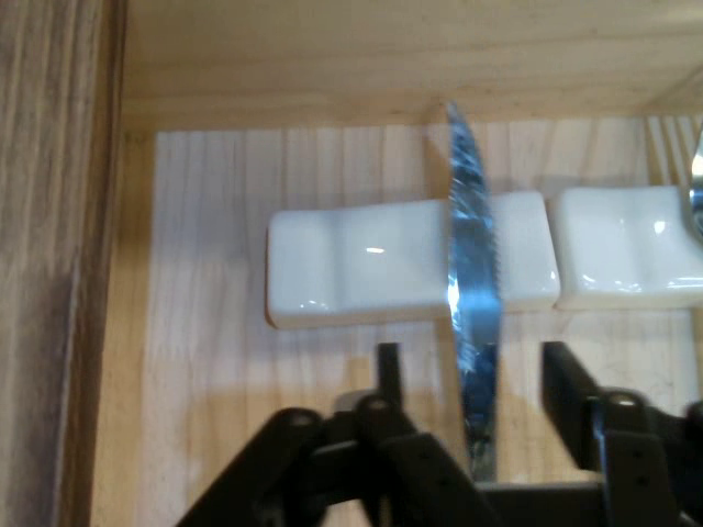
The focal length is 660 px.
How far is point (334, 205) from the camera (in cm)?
26.8
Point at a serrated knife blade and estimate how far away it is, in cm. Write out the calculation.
Pixel: (472, 286)
Endpoints: (448, 293), (500, 293)
Size in pixels = 500 - 448 = 52 px
True size ~ 1.8 cm
Distance from the camera = focal length * true size / size in pixels = 660 * 1.8 / 52 = 22.8 cm
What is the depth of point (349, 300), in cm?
23.9
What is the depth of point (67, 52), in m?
0.17
